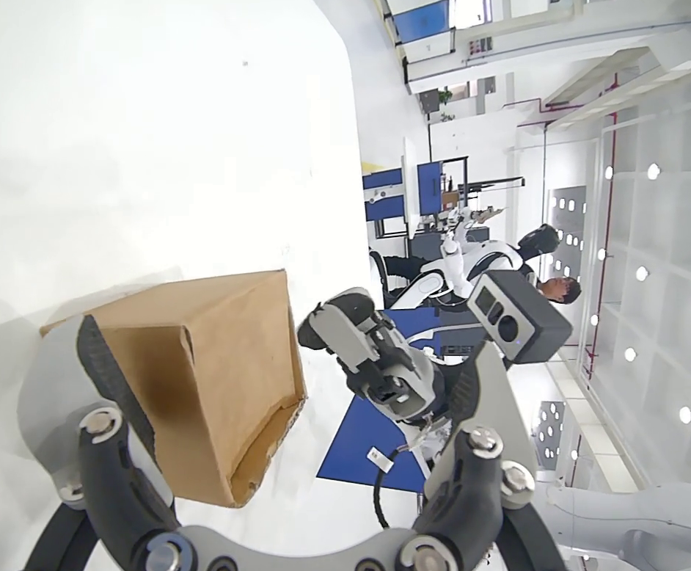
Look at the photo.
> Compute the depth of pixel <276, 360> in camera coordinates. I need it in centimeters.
Maybe 17.3 cm.
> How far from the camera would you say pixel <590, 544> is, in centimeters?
Maybe 46.5 cm.
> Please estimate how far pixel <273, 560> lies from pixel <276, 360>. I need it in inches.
My estimate is 4.8 in.
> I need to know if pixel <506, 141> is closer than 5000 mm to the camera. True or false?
False.
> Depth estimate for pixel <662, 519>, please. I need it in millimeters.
Roughly 435 mm.
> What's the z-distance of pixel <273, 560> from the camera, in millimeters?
Roughly 55 mm from the viewpoint.
